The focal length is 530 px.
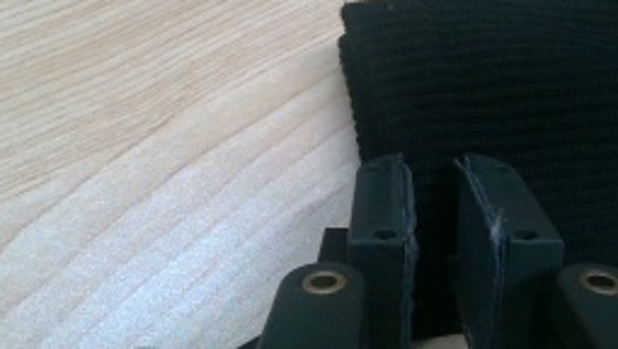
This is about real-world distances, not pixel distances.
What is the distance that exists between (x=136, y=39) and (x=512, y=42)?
0.100m

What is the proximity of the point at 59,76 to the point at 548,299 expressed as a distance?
0.134m

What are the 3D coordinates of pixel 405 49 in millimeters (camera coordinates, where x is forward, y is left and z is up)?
(112, -21, 27)

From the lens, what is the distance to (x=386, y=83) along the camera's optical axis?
0.109 metres

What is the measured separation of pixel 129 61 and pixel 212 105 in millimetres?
28

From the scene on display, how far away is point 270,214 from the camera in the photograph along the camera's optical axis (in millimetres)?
125

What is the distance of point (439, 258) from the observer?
0.311ft

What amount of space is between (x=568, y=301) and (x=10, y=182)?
12.8cm

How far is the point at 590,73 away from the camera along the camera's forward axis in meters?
0.108

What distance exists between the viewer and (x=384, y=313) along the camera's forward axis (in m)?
0.075

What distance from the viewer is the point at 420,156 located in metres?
0.102

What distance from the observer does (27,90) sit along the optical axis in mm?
148

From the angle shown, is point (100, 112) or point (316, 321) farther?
point (100, 112)

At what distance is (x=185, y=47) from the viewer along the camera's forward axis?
0.149m

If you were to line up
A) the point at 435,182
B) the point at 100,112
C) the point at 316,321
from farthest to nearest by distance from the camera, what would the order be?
the point at 100,112 → the point at 435,182 → the point at 316,321

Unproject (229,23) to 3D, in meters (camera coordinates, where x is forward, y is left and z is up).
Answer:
(0.151, 0.021, 0.042)

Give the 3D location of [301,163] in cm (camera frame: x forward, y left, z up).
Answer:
(12.9, 0.1, 0.3)

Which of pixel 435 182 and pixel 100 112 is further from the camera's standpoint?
pixel 100 112

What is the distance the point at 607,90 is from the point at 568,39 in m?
0.017

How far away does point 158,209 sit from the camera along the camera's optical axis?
0.423ft

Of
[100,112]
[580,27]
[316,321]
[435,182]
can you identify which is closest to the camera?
[316,321]

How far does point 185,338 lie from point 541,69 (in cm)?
9.5

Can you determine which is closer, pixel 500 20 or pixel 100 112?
pixel 500 20
